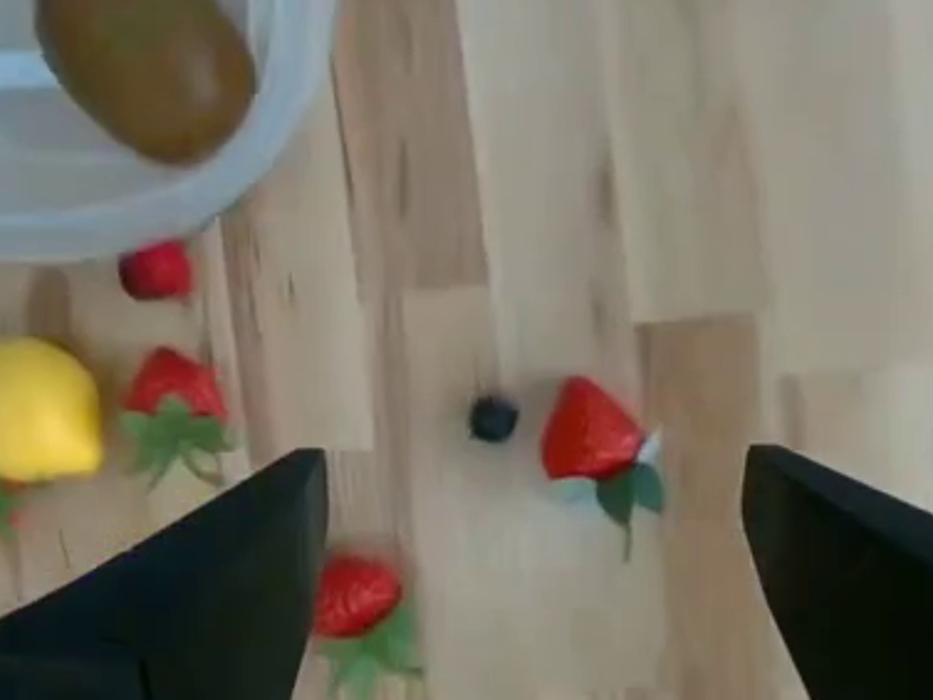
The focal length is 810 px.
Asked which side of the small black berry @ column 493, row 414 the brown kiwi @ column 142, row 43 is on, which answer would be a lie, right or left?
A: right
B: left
A
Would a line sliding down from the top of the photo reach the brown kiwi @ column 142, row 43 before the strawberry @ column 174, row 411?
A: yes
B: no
A
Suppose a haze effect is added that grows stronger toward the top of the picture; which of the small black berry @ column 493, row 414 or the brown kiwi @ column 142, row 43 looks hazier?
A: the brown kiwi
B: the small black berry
A
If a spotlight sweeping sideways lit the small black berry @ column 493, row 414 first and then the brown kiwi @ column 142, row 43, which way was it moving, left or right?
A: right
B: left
B
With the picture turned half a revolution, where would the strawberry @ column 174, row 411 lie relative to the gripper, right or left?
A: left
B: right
B
